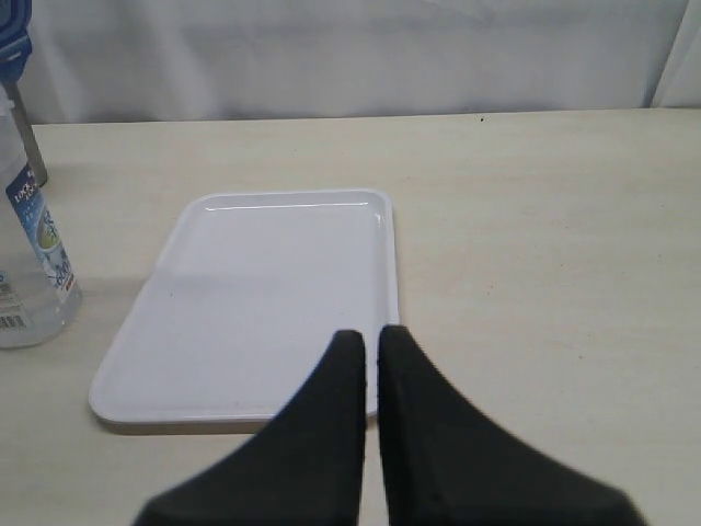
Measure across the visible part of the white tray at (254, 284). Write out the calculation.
Actual size ≈ 19.4 cm
Opposite edges: (131, 311), (397, 302)
Apparent size = √((397 - 131)² + (311 - 302)²) = 266 px
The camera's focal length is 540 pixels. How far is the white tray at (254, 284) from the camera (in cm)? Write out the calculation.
Distance = focal length · actual size / apparent size = 540 · 19.4 / 266 = 39.4 cm
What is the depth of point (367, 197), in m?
0.515
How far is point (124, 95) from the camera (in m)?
0.690
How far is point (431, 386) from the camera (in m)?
0.087
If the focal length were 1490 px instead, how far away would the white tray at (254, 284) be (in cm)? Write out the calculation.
Distance = focal length · actual size / apparent size = 1490 · 19.4 / 266 = 108.7 cm
